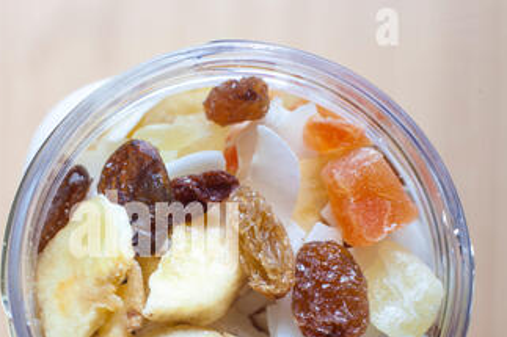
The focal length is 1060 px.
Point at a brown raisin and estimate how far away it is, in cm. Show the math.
Position in the image: (138, 187)
Endpoints: (127, 141), (154, 254)
Apparent size = √((154 - 127)² + (254 - 141)²) = 116 px
Actual size ≈ 1.9 cm
Distance = focal length × actual size / apparent size = 1060 × 1.9 / 116 = 17.4 cm
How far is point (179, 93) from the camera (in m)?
0.195
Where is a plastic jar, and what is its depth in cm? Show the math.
Position in the image: (190, 74)
Endpoints: (2, 286), (449, 177)
Apparent size = √((449 - 2)² + (286 - 177)²) = 460 px
Actual size ≈ 8.1 cm
Distance = focal length × actual size / apparent size = 1060 × 8.1 / 460 = 18.7 cm
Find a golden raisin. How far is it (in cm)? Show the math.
Position in the image: (262, 245)
Endpoints: (245, 187), (278, 297)
Apparent size = √((278 - 245)² + (297 - 187)²) = 115 px
Actual size ≈ 1.9 cm
Distance = focal length × actual size / apparent size = 1060 × 1.9 / 115 = 17.5 cm
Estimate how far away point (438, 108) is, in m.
0.231
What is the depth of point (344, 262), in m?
0.177
